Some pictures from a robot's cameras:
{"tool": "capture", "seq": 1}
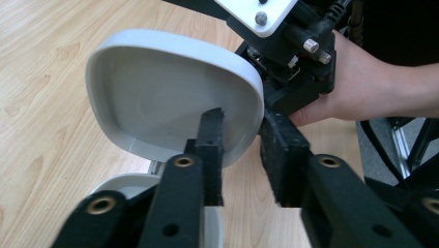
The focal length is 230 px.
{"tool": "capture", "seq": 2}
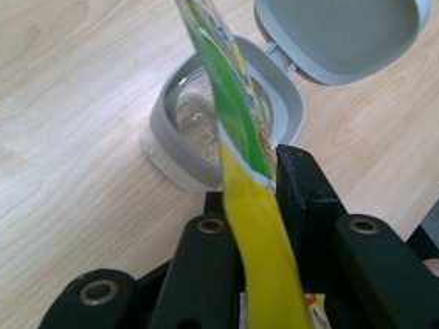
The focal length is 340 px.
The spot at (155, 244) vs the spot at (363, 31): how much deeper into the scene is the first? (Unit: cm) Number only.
10.4
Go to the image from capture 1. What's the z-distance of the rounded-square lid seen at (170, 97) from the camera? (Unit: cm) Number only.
8.9
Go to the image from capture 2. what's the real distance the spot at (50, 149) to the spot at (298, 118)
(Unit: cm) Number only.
17.7
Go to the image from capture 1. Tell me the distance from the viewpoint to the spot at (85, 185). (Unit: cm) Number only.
21.2
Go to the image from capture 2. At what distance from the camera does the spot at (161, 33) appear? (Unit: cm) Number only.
28.5
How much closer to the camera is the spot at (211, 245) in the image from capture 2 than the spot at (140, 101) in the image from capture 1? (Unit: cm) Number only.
2.7
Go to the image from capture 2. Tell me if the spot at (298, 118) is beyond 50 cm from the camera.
nope
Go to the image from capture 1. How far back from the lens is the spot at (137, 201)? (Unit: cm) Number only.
6.6
